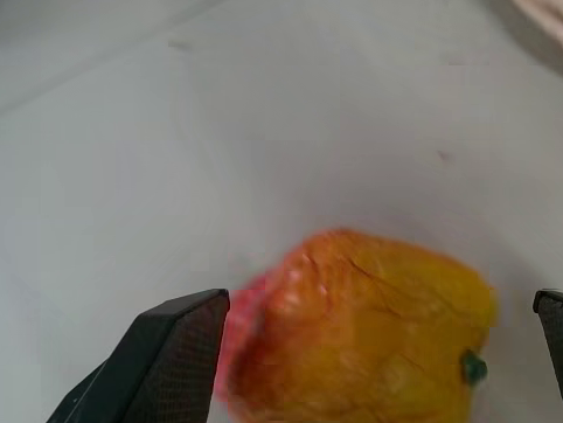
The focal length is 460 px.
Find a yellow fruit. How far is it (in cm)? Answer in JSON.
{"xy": [348, 365], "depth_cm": 8.4}
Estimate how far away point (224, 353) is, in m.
0.101
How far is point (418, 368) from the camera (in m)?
0.085
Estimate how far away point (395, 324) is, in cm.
8.7
